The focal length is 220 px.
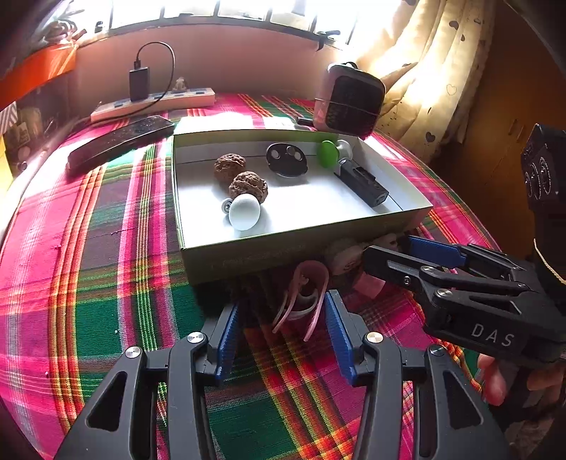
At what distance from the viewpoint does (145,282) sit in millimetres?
117

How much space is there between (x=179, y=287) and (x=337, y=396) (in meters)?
0.12

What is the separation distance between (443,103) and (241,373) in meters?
1.06

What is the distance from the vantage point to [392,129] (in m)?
0.69

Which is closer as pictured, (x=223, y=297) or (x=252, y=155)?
(x=223, y=297)

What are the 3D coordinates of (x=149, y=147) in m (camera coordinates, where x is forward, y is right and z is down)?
(0.215, -0.165, -0.115)

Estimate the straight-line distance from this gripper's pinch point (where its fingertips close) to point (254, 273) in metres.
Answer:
0.02

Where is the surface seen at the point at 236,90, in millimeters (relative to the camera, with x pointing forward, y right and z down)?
(466, -123, -393)

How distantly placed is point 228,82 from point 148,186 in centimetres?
44.7

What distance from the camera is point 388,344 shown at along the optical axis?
0.07 meters

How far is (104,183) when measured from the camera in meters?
0.16

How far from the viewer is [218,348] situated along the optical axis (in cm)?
7.2

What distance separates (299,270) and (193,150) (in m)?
0.16

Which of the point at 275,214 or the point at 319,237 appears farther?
the point at 275,214

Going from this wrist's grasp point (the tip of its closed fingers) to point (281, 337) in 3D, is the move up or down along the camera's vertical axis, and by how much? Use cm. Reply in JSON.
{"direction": "down", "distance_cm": 2.1}

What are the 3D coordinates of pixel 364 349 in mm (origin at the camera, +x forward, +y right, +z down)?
(72, 31, 41)

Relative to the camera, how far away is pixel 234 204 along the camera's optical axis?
142 millimetres

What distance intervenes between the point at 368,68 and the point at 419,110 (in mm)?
292

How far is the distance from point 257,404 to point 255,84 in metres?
0.63

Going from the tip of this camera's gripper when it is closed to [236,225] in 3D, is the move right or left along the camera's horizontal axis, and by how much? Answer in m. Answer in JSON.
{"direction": "left", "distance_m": 0.032}

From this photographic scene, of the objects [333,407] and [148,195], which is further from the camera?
[148,195]

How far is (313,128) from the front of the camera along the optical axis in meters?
0.35

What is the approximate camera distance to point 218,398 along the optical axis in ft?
0.28

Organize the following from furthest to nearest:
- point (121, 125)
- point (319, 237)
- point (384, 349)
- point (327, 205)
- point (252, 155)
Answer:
point (121, 125) → point (252, 155) → point (327, 205) → point (319, 237) → point (384, 349)

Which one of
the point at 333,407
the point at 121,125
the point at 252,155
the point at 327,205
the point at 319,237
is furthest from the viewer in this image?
the point at 121,125

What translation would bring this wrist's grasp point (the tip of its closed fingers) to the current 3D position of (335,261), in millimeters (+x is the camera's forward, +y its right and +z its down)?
(9, 35, -21)

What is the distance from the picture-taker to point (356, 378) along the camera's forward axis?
61 mm
